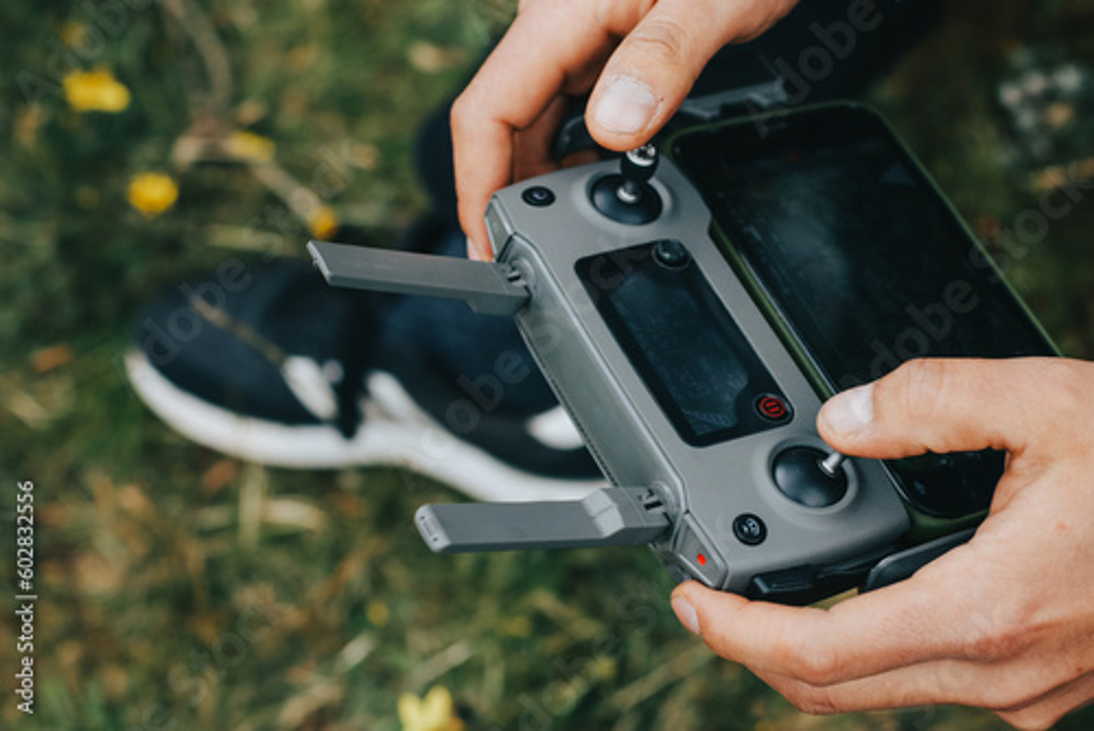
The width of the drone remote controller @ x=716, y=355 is 0.158 meters.
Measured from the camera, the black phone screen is 0.510 meters away.
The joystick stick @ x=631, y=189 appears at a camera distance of 0.496 meters.
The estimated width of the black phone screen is 0.071 meters.
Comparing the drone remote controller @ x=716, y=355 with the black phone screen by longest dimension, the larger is the drone remote controller.
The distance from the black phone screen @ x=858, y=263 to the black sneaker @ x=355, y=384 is 0.253 meters.
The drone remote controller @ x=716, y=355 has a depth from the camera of 0.479 meters.
